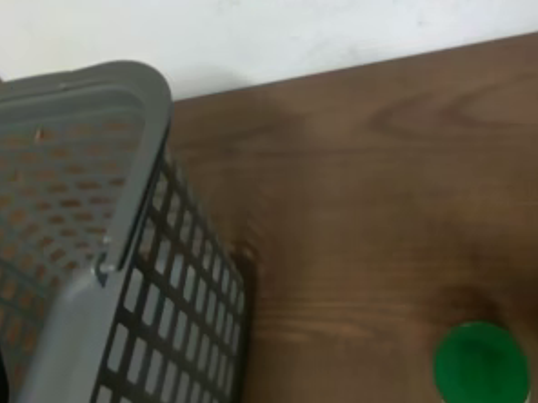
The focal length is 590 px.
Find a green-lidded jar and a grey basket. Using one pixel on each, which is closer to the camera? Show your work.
Green-lidded jar: pixel (480, 360), depth ≈ 41.6 cm
Grey basket: pixel (11, 229), depth ≈ 57.9 cm
Comparison: 41.6 < 57.9
Closer to the camera: green-lidded jar
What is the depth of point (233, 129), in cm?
75.4
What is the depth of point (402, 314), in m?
0.538
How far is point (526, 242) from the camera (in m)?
0.539
